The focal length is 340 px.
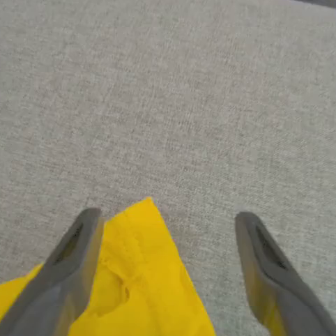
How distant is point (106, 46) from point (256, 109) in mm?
87

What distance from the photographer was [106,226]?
13.7 cm

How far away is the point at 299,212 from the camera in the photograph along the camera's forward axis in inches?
5.83

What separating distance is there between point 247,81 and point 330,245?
91 mm

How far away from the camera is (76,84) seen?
0.574 feet

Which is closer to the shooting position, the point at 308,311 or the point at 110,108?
the point at 308,311

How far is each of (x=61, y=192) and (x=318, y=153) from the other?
0.12 meters

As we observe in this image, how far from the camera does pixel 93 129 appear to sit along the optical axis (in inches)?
6.39

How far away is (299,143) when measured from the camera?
165 millimetres

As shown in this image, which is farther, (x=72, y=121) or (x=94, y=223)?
(x=72, y=121)

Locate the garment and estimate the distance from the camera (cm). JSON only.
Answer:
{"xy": [143, 328], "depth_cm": 11.8}

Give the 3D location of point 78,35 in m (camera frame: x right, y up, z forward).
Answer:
(-0.049, 0.073, 0.193)

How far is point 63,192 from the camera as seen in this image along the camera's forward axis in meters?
0.15

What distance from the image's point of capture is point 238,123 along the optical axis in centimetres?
16.9

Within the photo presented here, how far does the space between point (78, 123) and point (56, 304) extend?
104mm

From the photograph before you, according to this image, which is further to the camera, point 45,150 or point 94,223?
point 45,150

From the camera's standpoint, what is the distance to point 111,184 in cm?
14.9

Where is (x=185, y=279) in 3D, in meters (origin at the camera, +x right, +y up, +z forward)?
(0.007, -0.042, 0.128)
